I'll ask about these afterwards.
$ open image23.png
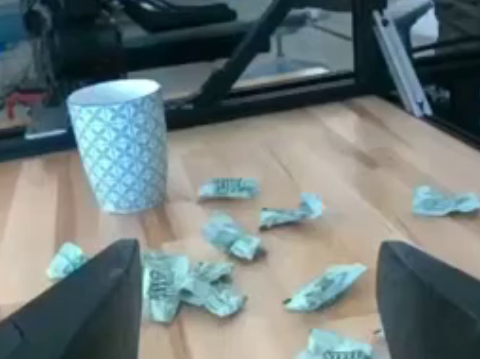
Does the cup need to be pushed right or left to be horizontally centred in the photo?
right
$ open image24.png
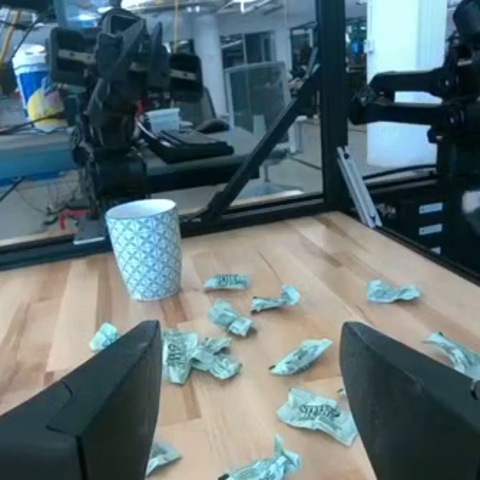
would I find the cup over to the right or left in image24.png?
left
